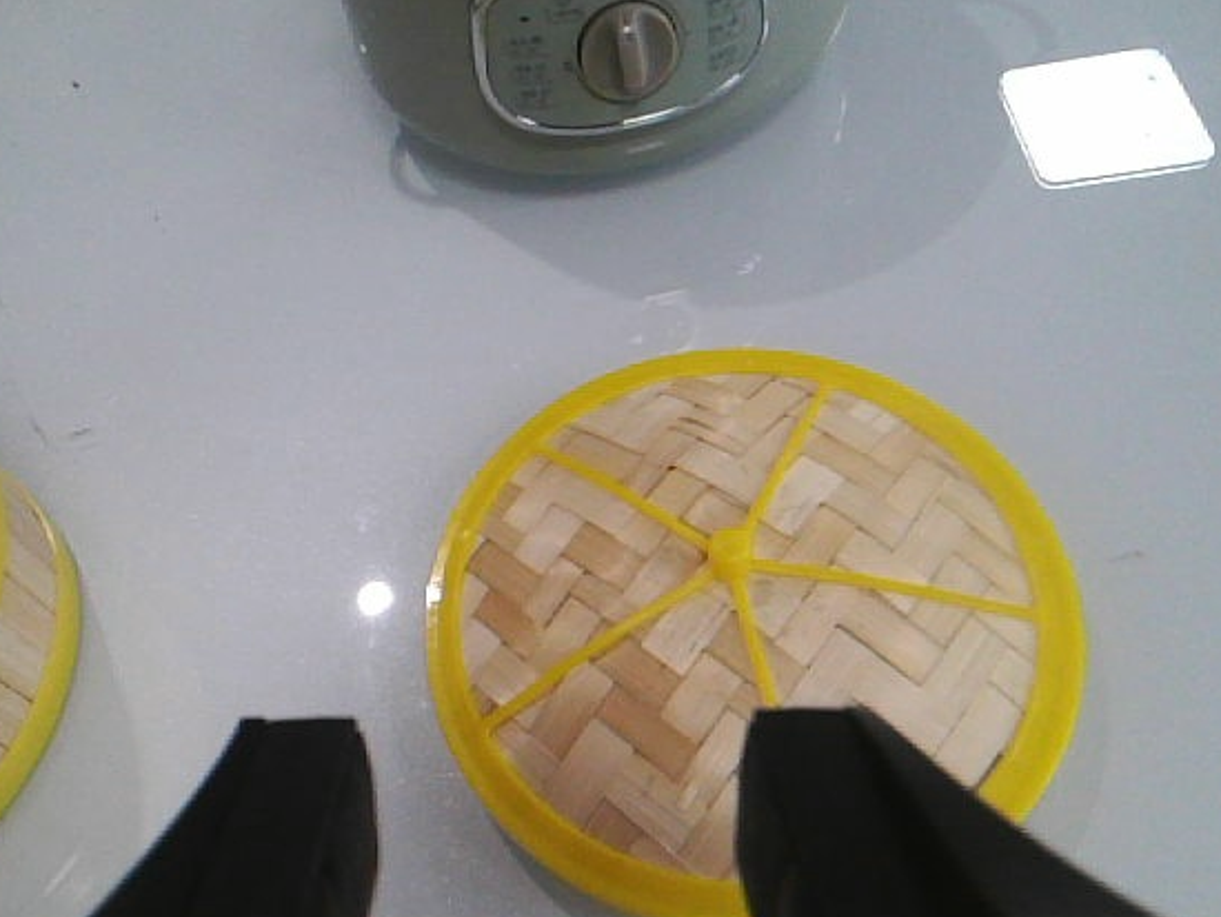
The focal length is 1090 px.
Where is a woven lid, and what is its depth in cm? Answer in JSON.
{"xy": [724, 533], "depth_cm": 36.3}
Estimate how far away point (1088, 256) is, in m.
0.466
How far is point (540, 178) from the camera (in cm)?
54.7
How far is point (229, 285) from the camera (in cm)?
54.0
